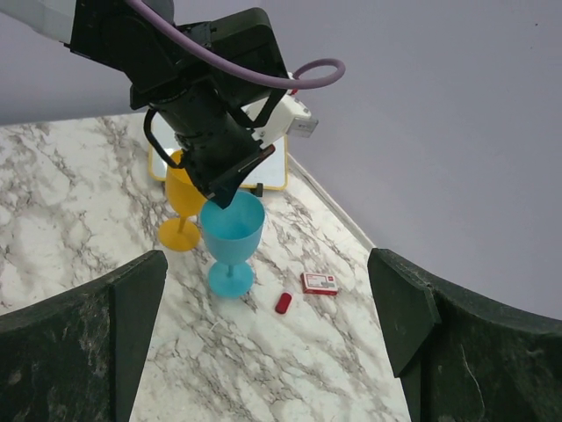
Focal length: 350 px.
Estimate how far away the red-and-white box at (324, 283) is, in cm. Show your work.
Physical size ≈ 7.0 cm
Edges: (302, 282), (337, 285)
Size in the image = √((337 - 302)² + (285 - 282)²) = 35 px
Distance from the camera = focal length × physical size / size in the image = 350 × 7.0 / 35 = 70.0 cm
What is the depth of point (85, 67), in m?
0.703
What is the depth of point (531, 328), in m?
0.061
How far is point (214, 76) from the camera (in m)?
0.286
